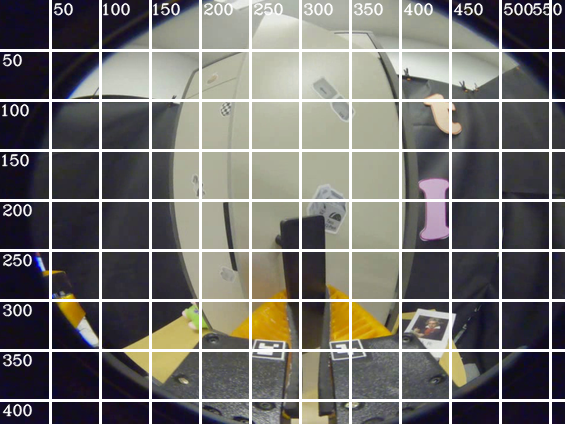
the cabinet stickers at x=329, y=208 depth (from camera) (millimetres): 146
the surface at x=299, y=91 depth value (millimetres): 139
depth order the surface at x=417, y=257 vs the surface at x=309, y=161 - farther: surface at x=417, y=257
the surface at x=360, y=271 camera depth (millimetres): 142
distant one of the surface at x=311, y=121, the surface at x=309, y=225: surface at x=311, y=121
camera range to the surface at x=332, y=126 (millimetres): 136
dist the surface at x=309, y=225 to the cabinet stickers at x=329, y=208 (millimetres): 40
